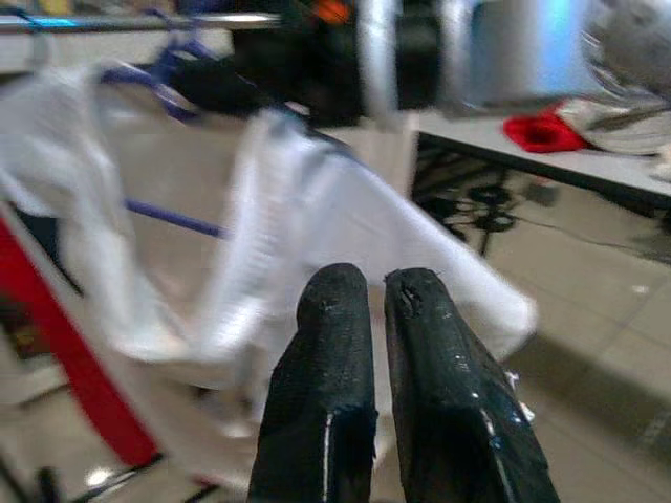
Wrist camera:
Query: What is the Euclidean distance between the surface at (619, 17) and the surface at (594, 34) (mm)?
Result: Around 10mm.
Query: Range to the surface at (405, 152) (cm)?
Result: Approximately 81.1cm.
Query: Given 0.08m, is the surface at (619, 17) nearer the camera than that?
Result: No.
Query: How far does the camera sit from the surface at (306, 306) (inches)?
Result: Roughly 3.1in.
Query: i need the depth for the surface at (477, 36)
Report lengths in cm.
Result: Estimated at 19.4cm.
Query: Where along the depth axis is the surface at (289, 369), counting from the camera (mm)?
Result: Depth: 65mm.
